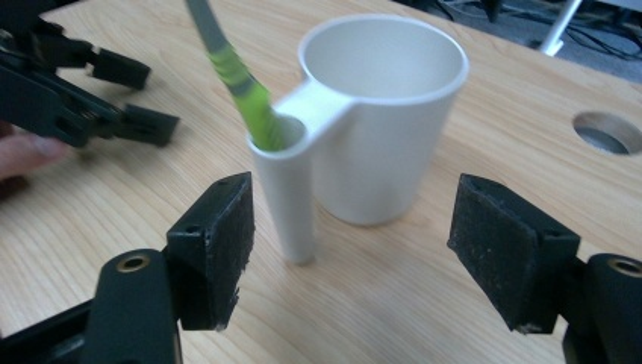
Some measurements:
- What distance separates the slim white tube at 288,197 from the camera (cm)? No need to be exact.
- The slim white tube at 288,197 sits about 13 cm away.
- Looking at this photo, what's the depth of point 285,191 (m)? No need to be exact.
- 0.13 m.
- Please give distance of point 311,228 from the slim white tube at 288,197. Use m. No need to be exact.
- About 0.04 m apart.
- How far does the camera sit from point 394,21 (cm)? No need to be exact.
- Maybe 17 cm.
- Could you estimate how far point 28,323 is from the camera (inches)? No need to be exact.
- 7 in from the camera.
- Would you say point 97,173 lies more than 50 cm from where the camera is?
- No
